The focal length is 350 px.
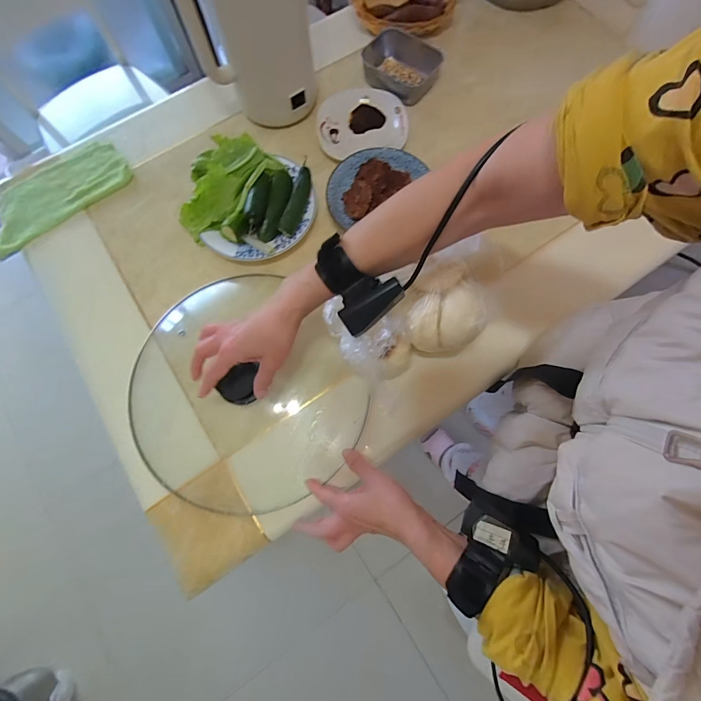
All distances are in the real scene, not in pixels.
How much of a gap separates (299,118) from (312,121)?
0.03 metres

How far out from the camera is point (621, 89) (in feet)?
0.66

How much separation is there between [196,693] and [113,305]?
135.5 cm

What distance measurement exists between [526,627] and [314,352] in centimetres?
37.9

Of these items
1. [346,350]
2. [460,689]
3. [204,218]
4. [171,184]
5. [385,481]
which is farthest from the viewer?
[460,689]

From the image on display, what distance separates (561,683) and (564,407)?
0.23m

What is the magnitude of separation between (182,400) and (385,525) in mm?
349

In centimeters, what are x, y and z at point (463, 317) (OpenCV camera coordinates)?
(14.2, -4.1, 44.4)

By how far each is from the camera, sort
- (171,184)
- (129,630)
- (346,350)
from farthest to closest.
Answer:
1. (129,630)
2. (171,184)
3. (346,350)

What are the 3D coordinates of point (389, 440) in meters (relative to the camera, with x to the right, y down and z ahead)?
(0.055, 0.127, 0.497)

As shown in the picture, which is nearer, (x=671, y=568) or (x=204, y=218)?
(x=671, y=568)

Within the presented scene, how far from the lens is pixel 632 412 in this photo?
0.651 feet

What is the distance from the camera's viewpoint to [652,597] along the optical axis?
0.553ft

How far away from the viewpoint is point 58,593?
44.52 inches

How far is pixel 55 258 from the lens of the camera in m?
0.58

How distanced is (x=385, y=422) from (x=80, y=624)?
134.0 cm

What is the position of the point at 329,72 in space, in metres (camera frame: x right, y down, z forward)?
(-0.039, -0.522, 0.660)

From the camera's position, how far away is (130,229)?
58.6cm

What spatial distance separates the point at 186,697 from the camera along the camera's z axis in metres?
1.15

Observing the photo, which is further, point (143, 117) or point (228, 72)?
point (143, 117)

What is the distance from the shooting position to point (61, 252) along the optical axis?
0.58 m

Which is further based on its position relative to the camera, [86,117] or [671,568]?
[86,117]

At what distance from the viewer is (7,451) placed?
4.192 ft
